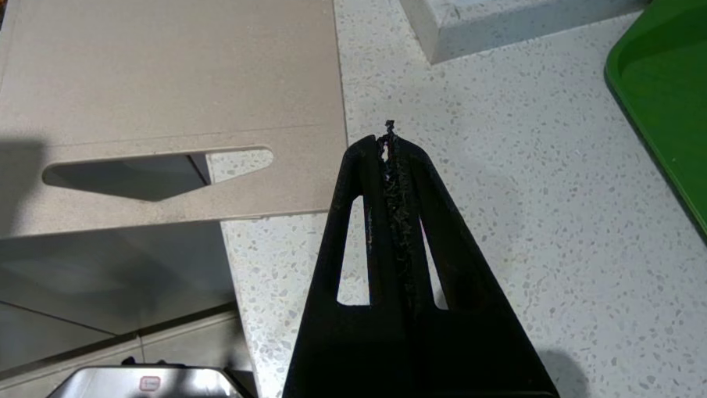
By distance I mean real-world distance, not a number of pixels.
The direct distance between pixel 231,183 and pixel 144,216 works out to 5.9 cm.
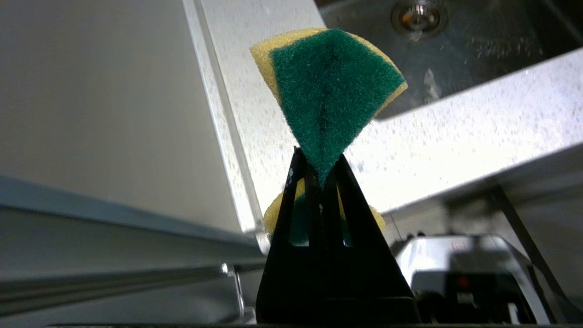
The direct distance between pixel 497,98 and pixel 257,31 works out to 29.3 cm.
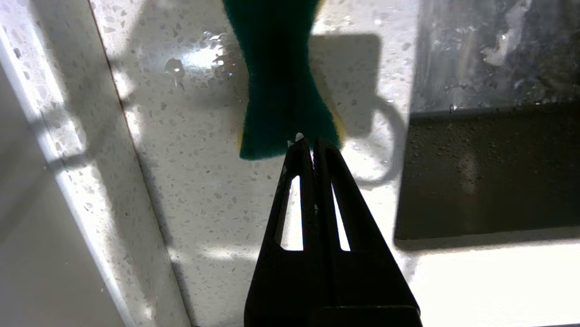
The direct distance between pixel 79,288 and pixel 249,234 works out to 9.7 cm.
